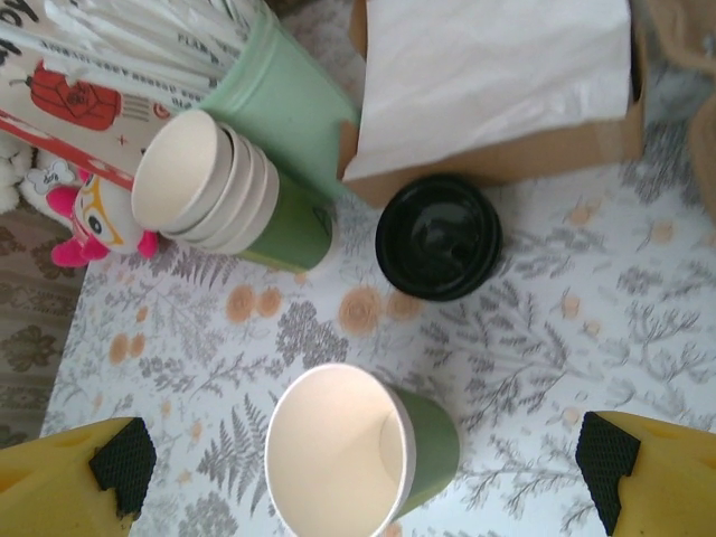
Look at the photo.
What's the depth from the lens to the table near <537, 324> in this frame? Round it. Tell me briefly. It's roughly 11 inches from the lens.
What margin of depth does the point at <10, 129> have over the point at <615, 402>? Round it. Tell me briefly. Close to 4 inches.
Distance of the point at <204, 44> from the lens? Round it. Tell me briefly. The point at <204, 44> sits about 11 inches away.
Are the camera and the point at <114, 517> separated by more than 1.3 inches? yes
